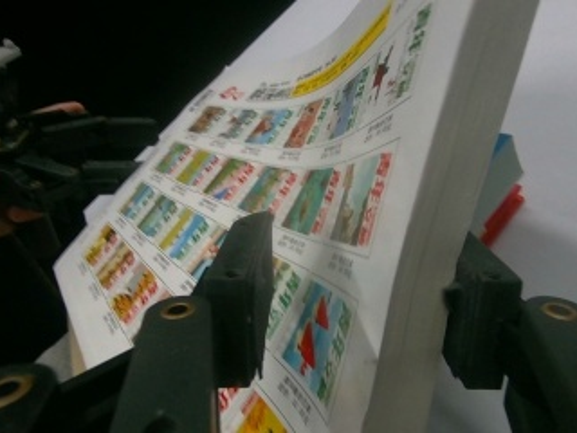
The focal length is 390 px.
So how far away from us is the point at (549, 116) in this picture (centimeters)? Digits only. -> 18.3
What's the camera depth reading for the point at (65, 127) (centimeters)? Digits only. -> 30.7
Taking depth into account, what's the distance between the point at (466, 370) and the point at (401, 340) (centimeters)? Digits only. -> 1.3
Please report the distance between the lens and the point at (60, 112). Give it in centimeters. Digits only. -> 32.3
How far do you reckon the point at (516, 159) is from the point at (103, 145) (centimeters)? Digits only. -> 30.0
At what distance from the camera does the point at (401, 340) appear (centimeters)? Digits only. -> 7.7
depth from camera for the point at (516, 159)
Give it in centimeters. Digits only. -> 13.1
